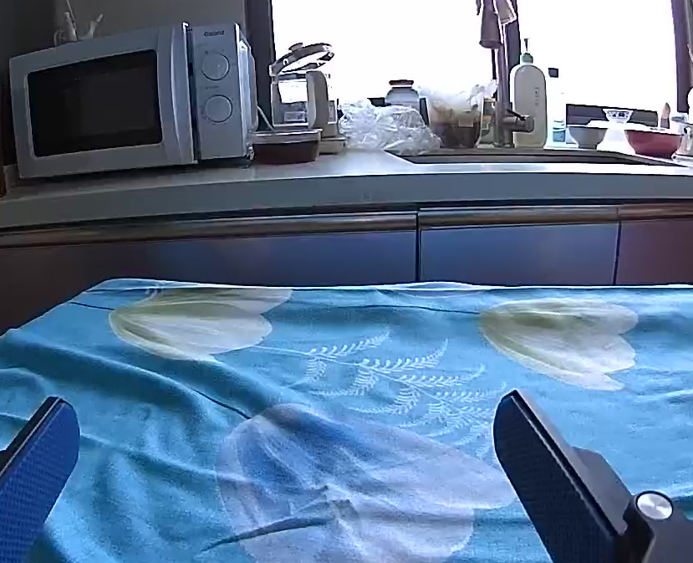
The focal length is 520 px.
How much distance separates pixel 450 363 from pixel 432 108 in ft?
3.087

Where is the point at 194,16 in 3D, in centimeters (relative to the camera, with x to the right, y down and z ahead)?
(-36.4, -65.9, 111.3)

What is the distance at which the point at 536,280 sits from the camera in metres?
0.757

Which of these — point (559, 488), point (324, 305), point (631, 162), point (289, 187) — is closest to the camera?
point (559, 488)

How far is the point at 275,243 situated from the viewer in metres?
0.711

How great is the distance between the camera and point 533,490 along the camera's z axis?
0.306 ft

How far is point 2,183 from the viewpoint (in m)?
0.718

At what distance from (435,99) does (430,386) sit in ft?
3.216

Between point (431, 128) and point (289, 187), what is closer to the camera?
point (289, 187)

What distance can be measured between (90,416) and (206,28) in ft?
2.424

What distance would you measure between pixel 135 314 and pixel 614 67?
1571 millimetres

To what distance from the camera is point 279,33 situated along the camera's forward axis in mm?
1251

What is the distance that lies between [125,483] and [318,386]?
14.2cm

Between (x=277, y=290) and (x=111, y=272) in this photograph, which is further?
(x=111, y=272)

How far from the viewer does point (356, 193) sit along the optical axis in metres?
0.703

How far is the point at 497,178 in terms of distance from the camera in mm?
714

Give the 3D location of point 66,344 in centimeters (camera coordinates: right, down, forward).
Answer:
(-22.8, 5.4, 37.4)

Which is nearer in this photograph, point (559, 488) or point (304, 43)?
point (559, 488)

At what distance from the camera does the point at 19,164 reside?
82.8 cm

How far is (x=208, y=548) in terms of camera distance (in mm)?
193

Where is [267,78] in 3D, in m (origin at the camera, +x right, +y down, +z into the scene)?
(-0.192, -0.518, 1.227)

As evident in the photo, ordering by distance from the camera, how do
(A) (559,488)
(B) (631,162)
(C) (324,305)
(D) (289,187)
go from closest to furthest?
(A) (559,488) → (C) (324,305) → (D) (289,187) → (B) (631,162)

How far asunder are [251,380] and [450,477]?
146 mm
